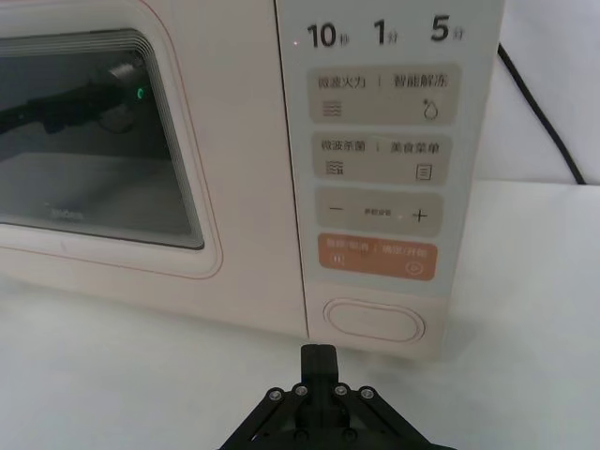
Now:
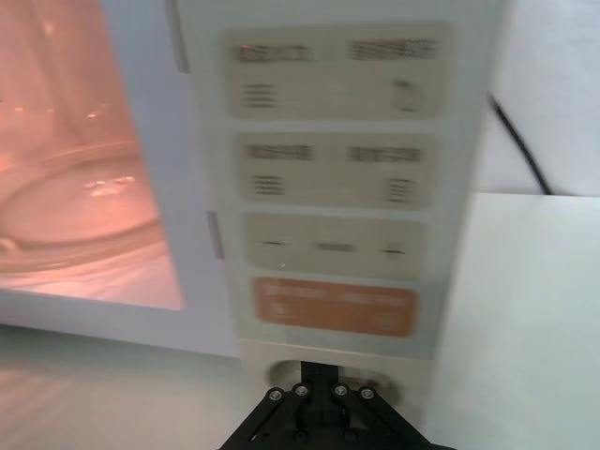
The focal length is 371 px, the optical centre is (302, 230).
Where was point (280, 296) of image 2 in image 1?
[338, 248]
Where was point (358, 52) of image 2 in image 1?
[397, 81]
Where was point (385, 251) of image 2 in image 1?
[414, 215]
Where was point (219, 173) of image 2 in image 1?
[301, 160]
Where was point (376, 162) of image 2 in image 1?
[408, 153]
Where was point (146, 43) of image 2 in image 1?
[260, 75]
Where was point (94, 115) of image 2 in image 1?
hidden
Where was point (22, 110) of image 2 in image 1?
hidden
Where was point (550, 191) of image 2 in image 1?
[584, 181]
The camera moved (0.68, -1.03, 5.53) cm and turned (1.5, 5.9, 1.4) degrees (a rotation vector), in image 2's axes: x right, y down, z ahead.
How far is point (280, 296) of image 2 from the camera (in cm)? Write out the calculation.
In image 1: (338, 248)
Lens distortion: small
With the camera's turn undone = (338, 248) rotated by (-1.5, -5.9, -1.4) degrees = (300, 257)
Disparity in y = 257 - 296 = -39 px
Pixels from centre = 257 - 230 = 27 px
Depth = (focal length · move down - pixels from centre · move ahead) / disparity = (371 · (-1.03) - 27 · 5.53) / (-39) = (-382.13 - 149.31) / (-39) = -531.44 / (-39) = 13.6 cm
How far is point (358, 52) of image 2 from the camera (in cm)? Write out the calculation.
In image 1: (397, 81)
Lens distortion: small
With the camera's turn undone = (397, 81) rotated by (-1.5, -5.9, -1.4) degrees = (353, 93)
Disparity in y = 93 - 52 = 41 px
Pixels from centre = 93 - 230 = -137 px
Depth = (focal length · move down - pixels from centre · move ahead) / disparity = (371 · (-1.03) - (-137) · 5.53) / 41 = (-382.13 - (-757.61)) / 41 = 375.48 / 41 = 9.2 cm
